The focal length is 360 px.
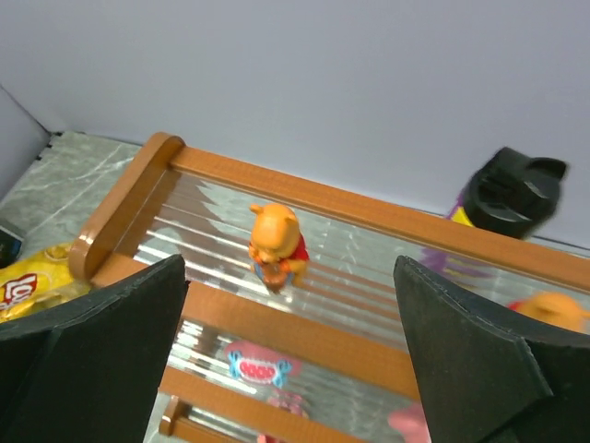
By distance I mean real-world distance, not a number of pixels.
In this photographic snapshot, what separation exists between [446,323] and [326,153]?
452 mm

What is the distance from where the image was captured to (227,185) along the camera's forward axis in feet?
0.775

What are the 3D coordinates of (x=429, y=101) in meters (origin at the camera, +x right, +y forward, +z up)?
(0.142, 0.402, 0.131)

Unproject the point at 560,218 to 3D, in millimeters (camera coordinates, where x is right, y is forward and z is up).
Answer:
(364, 506, 2)

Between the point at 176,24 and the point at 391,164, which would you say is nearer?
the point at 176,24

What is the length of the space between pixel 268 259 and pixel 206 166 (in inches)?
3.80

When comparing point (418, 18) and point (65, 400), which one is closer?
point (65, 400)

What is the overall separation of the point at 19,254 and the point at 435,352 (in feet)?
2.023

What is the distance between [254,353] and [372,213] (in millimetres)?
130

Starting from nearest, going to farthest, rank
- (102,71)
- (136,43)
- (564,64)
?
(564,64) < (136,43) < (102,71)

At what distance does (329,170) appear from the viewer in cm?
56.0

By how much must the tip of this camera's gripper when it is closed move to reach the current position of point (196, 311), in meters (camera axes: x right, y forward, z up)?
(-0.050, 0.040, -0.030)

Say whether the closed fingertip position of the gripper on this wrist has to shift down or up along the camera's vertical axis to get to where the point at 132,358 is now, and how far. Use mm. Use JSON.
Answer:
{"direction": "down", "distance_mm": 21}

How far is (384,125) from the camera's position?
1.486 feet

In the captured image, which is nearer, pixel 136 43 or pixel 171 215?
pixel 171 215

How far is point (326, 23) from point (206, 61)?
0.535 ft

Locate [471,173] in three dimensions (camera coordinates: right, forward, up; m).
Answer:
(0.228, 0.486, 0.062)

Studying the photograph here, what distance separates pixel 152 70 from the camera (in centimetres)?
47.5

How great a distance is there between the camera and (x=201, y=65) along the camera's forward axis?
44.4 cm

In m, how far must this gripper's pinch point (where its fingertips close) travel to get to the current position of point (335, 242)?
0.085

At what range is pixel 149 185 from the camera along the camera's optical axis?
22.8cm

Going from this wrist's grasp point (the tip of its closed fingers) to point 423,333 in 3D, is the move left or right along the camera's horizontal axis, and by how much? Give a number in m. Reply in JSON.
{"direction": "right", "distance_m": 0.043}

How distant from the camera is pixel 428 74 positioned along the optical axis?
0.371m

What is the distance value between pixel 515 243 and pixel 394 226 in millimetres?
72

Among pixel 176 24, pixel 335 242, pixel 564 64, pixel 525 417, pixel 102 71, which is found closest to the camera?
pixel 525 417

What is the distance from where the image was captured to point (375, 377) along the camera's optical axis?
17.5 centimetres

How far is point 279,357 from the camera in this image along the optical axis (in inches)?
10.18
